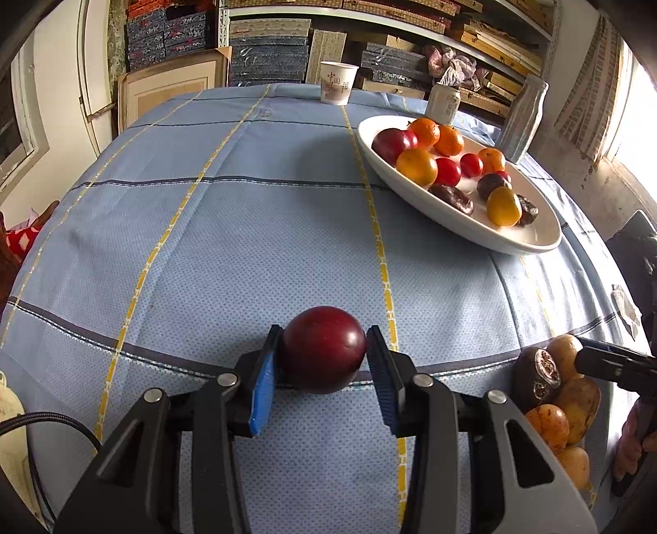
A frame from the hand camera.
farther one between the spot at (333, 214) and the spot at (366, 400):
The spot at (333, 214).
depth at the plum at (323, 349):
9.4 centimeters.
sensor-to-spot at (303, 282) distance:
15.0 centimeters.
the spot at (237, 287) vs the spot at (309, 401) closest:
The spot at (309, 401).
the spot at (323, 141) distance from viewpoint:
27.6 centimeters.
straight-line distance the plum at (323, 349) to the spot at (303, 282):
6.2 centimeters.
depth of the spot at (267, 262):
15.5 centimeters.
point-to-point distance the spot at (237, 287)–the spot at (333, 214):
9.3 centimeters.
